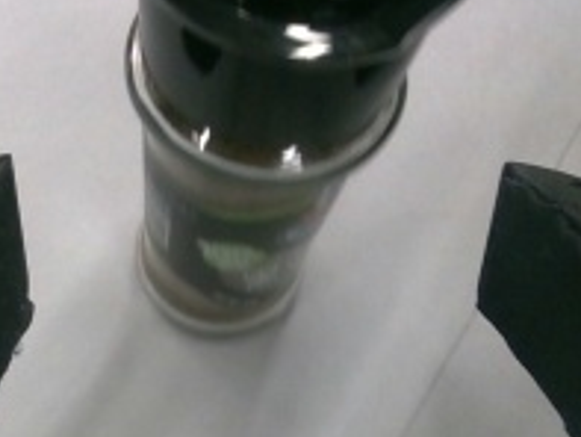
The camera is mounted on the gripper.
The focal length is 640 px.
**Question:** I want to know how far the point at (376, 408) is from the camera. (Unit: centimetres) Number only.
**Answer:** 15.2

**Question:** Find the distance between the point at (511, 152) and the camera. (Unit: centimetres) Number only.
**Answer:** 19.8

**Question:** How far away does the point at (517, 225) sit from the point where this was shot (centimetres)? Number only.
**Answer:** 10.2

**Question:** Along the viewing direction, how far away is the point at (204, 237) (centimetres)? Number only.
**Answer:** 11.2

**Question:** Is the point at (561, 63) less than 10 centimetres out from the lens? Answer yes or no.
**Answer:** no

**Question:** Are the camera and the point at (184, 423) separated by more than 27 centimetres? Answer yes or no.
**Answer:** no

